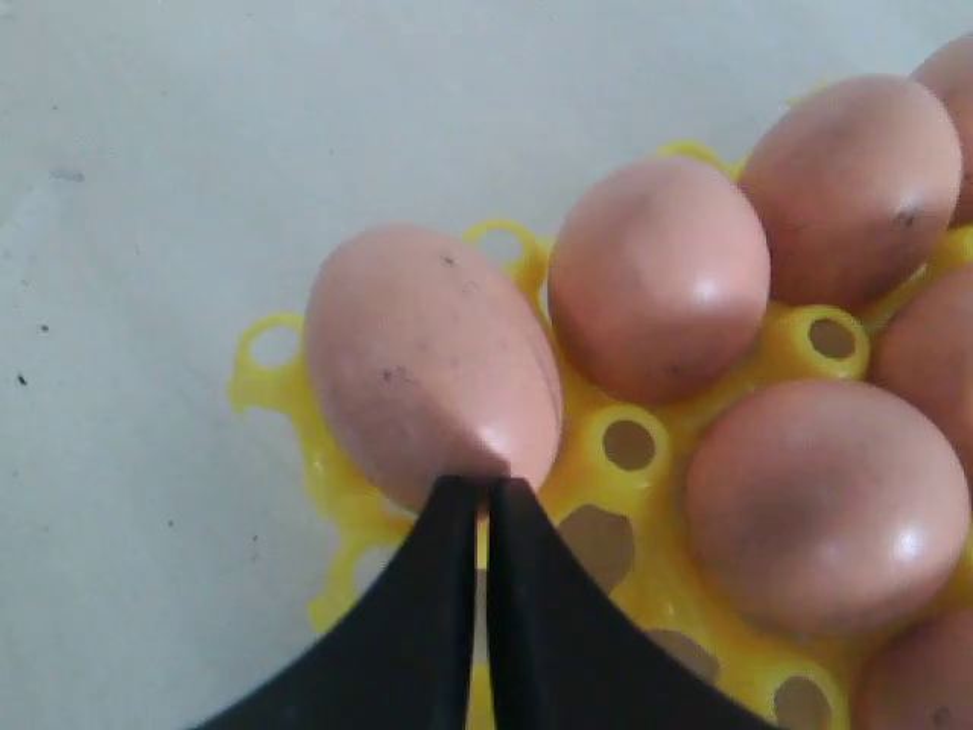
Input: With the gripper opened to 20 millimetres, will the corner egg at (427, 358) fit between the fingers? (Y/N)
Output: N.
Input: how far away is the corner egg at (427, 358) from the camera in this shot
Report lengths in millimeters. Use a full sentence.
Output: The camera is separated from the corner egg at (427, 358) by 119 millimetres.
Input: Estimate the distance from the camera to the tray at (768, 342). Report lengths in millimeters. Use a full sentence.
Output: Looking through the camera, the tray at (768, 342) is about 151 millimetres away.
